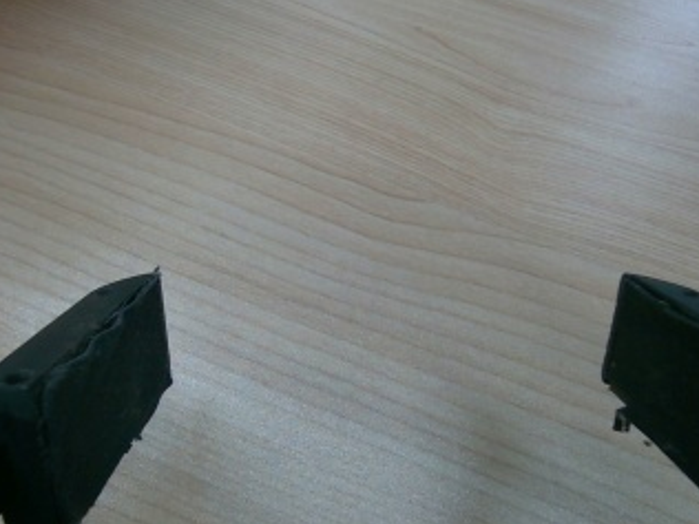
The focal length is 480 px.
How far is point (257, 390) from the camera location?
125 millimetres

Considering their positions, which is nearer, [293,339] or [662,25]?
[293,339]

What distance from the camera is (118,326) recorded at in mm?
71

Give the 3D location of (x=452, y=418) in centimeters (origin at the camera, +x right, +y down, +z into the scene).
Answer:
(2.7, 4.1, 12.7)

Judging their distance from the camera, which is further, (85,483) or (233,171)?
(233,171)

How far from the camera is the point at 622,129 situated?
0.195 metres

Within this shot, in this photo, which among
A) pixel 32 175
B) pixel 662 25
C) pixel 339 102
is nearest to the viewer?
pixel 32 175

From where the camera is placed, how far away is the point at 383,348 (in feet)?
0.443

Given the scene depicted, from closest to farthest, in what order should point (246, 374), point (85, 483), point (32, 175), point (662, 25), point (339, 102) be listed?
point (85, 483) → point (246, 374) → point (32, 175) → point (339, 102) → point (662, 25)

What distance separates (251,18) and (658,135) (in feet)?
0.582

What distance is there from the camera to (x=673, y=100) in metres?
0.208

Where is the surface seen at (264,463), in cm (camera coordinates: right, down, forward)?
(-2.1, 4.9, 11.6)

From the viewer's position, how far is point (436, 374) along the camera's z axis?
0.435 feet

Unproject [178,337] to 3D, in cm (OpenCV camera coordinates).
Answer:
(-4.7, 2.1, 13.1)

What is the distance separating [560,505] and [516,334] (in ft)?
0.148

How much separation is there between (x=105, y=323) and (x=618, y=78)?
229 millimetres

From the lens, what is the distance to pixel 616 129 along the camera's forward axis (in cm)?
19.4

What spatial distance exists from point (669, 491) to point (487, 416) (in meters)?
0.048

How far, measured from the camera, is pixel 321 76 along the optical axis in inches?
7.61

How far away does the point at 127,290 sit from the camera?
7.9 centimetres

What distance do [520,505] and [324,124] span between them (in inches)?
5.37

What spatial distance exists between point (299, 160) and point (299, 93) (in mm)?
35

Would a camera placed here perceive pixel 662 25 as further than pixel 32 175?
Yes
